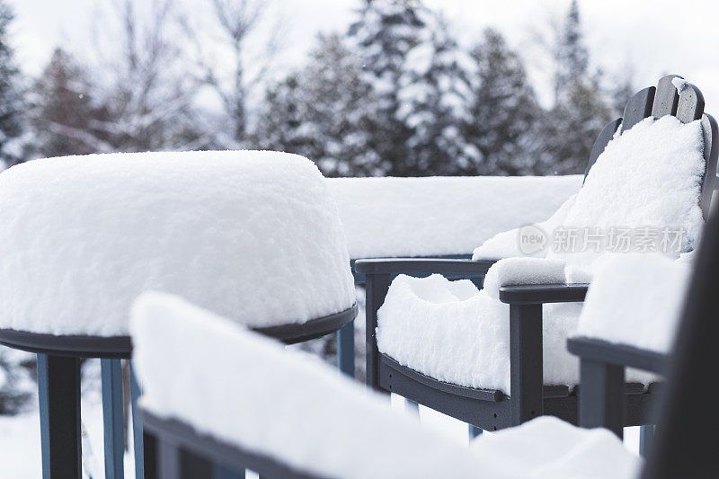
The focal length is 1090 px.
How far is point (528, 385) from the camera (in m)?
2.292
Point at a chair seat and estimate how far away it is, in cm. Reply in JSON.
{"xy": [468, 334], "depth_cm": 249.2}
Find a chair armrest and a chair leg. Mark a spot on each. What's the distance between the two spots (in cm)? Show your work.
Chair armrest: at (424, 265), depth ≈ 288.7 cm
Chair leg: at (526, 362), depth ≈ 228.6 cm
Offset in the image plane ≈ 25.8 cm
Depth offset = 288.7 − 228.6 = 60.1 cm
Straight-line distance = √(offset in the image plane² + depth offset²) = √(25.8² + 60.1²) = 65.4 cm
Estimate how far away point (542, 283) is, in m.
2.305
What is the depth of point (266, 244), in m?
2.005
